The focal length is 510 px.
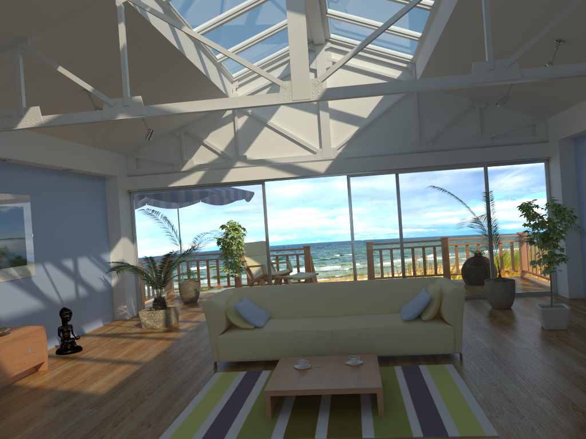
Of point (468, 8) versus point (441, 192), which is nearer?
point (468, 8)

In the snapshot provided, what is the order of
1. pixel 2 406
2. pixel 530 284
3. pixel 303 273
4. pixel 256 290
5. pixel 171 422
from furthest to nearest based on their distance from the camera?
pixel 303 273
pixel 530 284
pixel 256 290
pixel 2 406
pixel 171 422

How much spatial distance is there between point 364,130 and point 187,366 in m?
4.45

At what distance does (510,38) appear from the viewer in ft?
16.6

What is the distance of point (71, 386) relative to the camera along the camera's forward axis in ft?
15.0

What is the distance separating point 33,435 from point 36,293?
2.80 m

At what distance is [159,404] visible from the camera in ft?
12.9

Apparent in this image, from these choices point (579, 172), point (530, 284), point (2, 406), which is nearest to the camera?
point (2, 406)

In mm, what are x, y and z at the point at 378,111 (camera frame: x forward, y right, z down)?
(7676, 1294, -1632)

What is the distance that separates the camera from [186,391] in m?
4.19

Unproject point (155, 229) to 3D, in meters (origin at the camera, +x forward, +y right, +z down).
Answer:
(8.12, -2.19, 0.16)

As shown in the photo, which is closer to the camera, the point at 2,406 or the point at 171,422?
the point at 171,422

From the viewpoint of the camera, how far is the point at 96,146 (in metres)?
7.09

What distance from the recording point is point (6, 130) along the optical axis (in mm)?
4046

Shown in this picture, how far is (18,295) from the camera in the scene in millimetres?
5607

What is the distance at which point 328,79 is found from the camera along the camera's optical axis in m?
7.76

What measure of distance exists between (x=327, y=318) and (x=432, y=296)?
1.07 meters

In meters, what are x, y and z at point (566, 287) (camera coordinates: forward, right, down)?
(7.07, 3.81, 0.95)

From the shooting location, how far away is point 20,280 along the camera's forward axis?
565 cm

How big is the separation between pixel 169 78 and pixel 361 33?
2832 mm

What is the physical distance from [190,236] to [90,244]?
1.52 metres

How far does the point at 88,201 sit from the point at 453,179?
5.32m

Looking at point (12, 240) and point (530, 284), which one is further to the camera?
point (530, 284)
